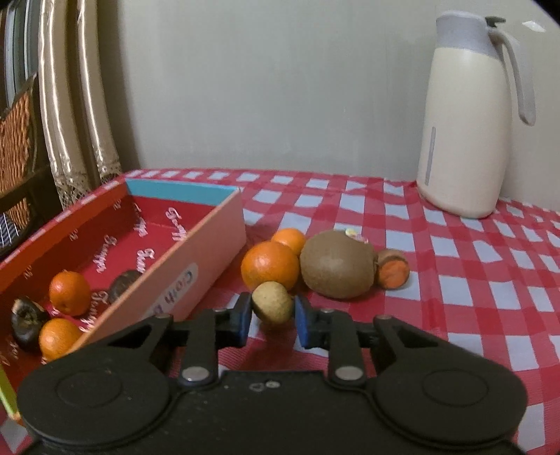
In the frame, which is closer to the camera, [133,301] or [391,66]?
[133,301]

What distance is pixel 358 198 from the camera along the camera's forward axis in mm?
311

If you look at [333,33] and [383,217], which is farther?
[333,33]

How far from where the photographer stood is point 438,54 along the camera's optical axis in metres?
0.208

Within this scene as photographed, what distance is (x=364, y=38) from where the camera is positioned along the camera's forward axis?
0.297 metres

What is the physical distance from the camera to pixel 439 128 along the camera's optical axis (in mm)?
245

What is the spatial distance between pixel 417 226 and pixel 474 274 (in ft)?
0.292

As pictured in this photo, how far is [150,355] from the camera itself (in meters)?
0.061

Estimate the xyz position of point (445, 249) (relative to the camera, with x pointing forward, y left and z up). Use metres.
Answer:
(0.221, -0.175, -0.012)

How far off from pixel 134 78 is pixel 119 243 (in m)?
0.446

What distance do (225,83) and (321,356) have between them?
46.0 cm

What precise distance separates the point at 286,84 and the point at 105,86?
18.44 inches

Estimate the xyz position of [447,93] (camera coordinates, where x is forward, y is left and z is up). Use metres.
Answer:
(0.216, -0.202, 0.166)

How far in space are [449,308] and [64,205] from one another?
771 mm

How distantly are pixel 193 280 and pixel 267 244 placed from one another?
0.195ft

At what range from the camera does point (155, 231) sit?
280 mm

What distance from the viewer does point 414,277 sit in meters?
0.195

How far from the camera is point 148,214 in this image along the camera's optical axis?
0.291 metres

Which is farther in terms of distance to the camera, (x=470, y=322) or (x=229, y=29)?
(x=229, y=29)

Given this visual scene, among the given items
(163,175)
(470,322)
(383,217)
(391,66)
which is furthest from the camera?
(163,175)

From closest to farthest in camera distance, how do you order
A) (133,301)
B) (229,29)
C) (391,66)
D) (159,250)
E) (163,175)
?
(133,301), (159,250), (391,66), (229,29), (163,175)

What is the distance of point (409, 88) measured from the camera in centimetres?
31.5

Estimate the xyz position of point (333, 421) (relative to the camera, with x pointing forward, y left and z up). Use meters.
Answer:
(0.042, -0.012, -0.037)
